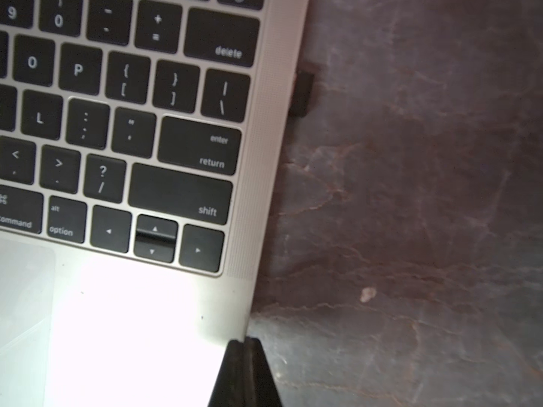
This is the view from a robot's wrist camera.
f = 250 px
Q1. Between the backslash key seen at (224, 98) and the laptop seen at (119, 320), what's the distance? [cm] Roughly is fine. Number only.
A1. 9

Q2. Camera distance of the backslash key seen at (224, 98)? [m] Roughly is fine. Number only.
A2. 0.09

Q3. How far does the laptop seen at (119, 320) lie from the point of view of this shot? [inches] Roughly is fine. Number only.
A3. 4

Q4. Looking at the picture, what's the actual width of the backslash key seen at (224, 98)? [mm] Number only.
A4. 16

